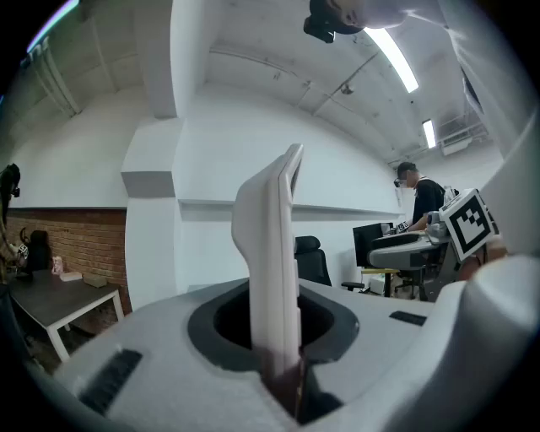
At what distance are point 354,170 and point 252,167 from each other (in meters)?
1.898

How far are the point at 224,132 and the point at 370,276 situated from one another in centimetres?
315.9

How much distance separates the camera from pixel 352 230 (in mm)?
1827

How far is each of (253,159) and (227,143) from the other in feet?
1.014

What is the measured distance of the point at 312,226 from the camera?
1.516m

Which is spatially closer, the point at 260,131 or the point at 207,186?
the point at 207,186

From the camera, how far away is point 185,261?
36.72 inches

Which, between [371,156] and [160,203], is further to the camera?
[371,156]

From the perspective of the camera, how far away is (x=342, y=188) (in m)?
1.677

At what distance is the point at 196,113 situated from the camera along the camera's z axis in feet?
3.414

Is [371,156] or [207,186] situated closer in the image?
[207,186]

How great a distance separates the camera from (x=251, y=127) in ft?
4.170

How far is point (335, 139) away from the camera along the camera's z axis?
194.4cm

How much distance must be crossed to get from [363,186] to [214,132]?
2424mm

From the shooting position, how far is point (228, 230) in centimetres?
113.0

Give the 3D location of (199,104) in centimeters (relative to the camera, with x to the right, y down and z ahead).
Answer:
(-79.5, -125.7, 107.2)

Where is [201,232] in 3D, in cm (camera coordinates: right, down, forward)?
(-59.7, 15.7, 103.5)

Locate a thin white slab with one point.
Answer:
(274, 252)
